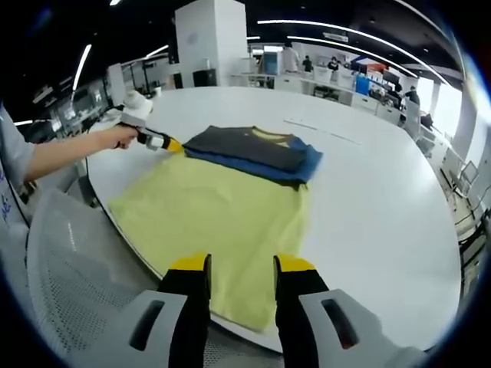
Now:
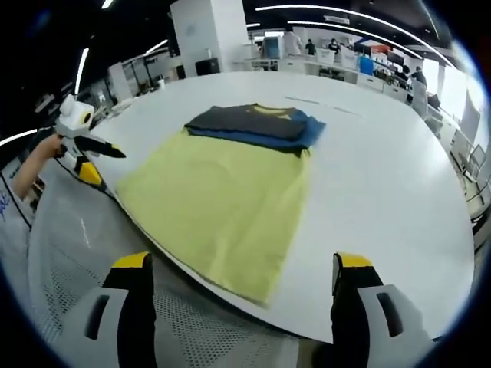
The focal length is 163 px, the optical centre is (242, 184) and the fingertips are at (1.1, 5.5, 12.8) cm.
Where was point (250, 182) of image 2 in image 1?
[249, 217]
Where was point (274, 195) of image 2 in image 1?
[273, 232]
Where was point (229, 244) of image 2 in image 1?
[230, 279]
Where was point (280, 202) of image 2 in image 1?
[279, 239]
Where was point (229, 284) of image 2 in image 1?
[230, 315]
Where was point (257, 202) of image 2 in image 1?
[256, 238]
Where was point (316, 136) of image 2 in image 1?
[314, 168]
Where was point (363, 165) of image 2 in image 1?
[358, 199]
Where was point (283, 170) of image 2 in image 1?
[281, 205]
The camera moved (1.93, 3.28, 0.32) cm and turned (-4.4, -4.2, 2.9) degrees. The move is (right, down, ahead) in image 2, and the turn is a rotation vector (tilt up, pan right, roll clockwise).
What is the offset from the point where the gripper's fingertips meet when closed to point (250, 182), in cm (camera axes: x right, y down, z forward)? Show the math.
Match in image 1: (249, 217)
Lens distortion: small
Corrected for the turn = (249, 217) rotated by (4.4, 4.2, -2.9) degrees = (262, 204)
Disparity in y = 204 − 182 = 22 px
Pixels from centre = 204 − 184 = 20 px
Depth = (focal length × move down − pixels from centre × move ahead) / disparity = (163 × 3.28 − 20 × 0.32) / 22 = (534.64 − 6.4) / 22 = 528.24 / 22 = 24.0 cm
Right of the camera = (x − centre x) × depth / focal length = (250 − 242) × 24.0 / 163 = 1.2 cm
Down from the camera = (y − centre y) × depth / focal length = (182 − 184) × 24.0 / 163 = -0.3 cm
Offset = (right, down, depth) − fingertips = (1.2, -0.3, 24.0) − (1.1, 5.5, 12.8) = (0.1, -5.8, 11.2) cm
Is that point where the fingertips would close? no
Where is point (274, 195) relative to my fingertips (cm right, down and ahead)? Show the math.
Match in image 1: (273, 232)
Lens distortion: too large to triangulate
Depth by eye ≈ 21.8 cm
Right of the camera = (x − centre x) × depth / focal length = (274 − 242) × 21.8 / 163 = 4.3 cm
Down from the camera = (y − centre y) × depth / focal length = (195 − 184) × 21.8 / 163 = 1.5 cm
Offset = (right, down, depth) − fingertips = (4.3, 1.5, 21.8) − (1.1, 5.5, 12.8) = (3.2, -4.0, 9.0) cm
Is that point where the fingertips would close? no
